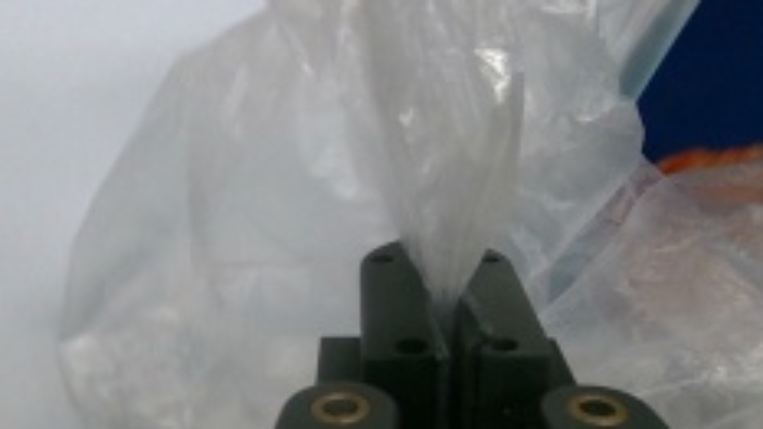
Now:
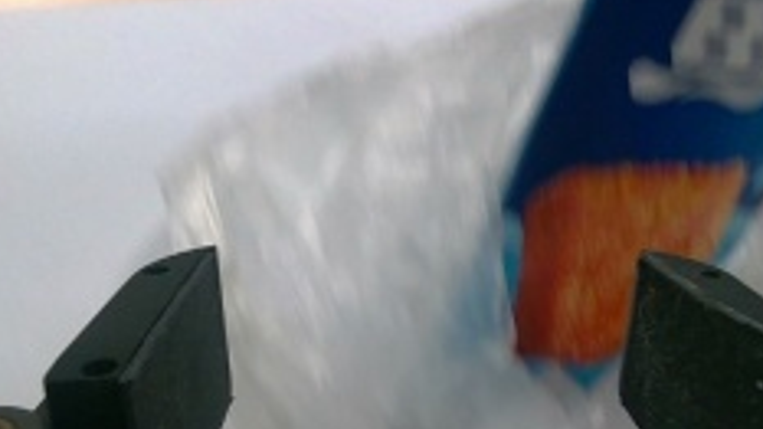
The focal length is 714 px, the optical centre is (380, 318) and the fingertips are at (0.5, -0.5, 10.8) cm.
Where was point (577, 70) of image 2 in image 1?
[710, 21]
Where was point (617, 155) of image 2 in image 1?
[746, 135]
